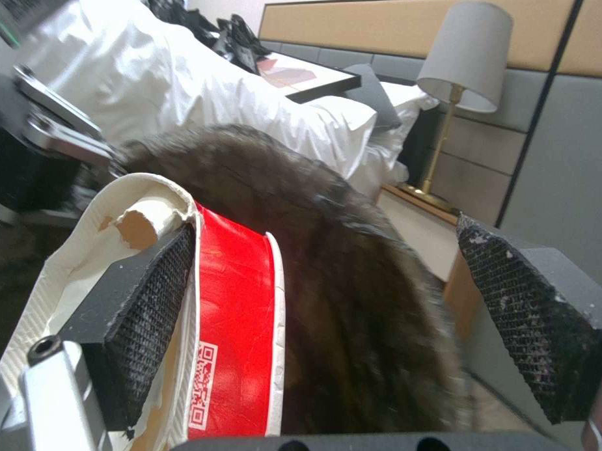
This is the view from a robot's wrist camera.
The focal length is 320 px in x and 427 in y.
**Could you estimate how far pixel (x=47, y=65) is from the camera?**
About 495 mm

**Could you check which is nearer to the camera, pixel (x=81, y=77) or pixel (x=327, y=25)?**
Pixel (x=81, y=77)

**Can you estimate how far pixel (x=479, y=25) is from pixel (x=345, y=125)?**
About 584 mm

